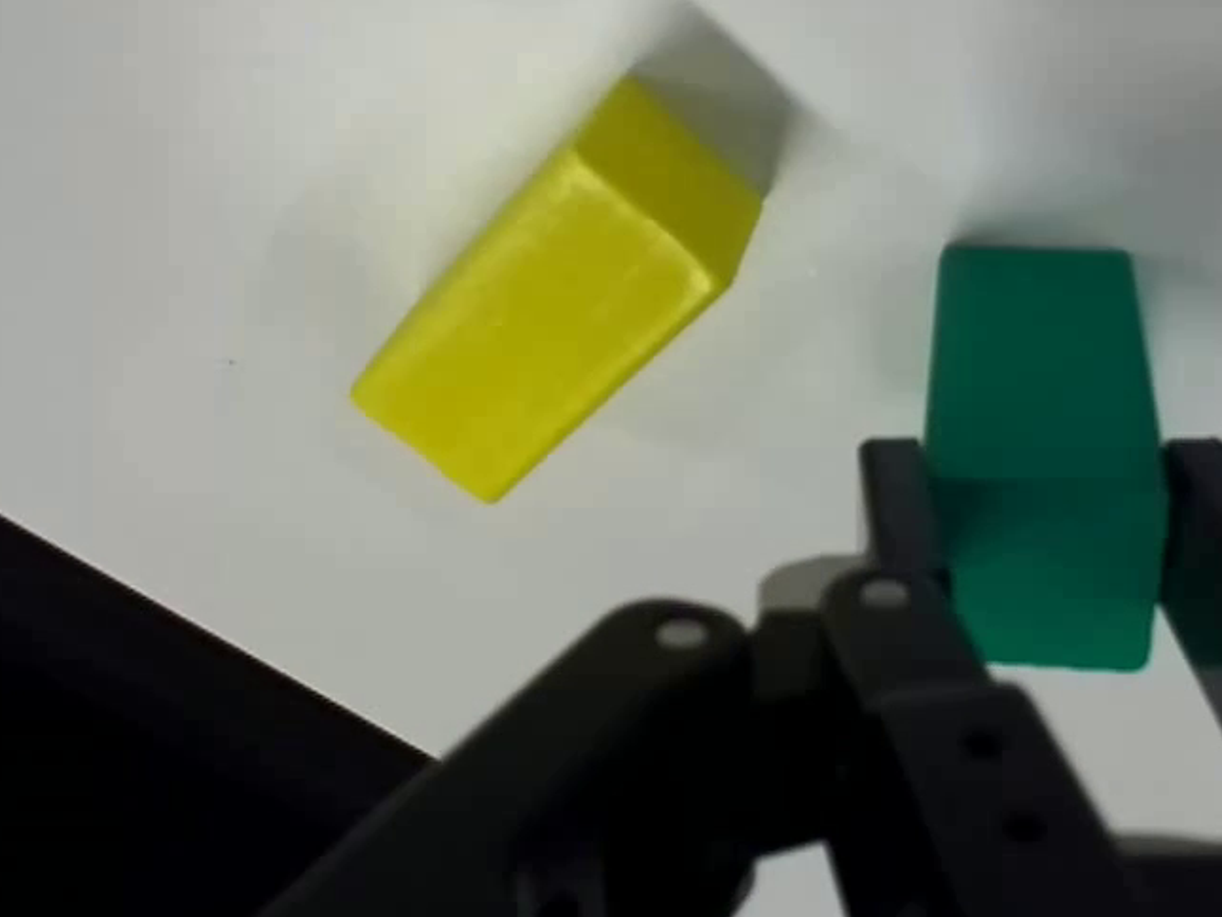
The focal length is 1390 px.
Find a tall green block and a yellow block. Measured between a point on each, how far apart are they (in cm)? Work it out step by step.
Tall green block: at (1037, 359), depth ≈ 18.5 cm
Yellow block: at (548, 305), depth ≈ 19.7 cm
Difference in the image plane ≈ 6.8 cm
Depth difference = 19.7 − 18.5 = 1.2 cm
Straight-line distance = √(difference in the image plane² + depth difference²) = √(6.8² + 1.2²) = 6.9 cm
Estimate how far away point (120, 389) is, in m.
0.257
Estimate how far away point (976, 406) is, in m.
0.176
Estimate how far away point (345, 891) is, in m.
0.089
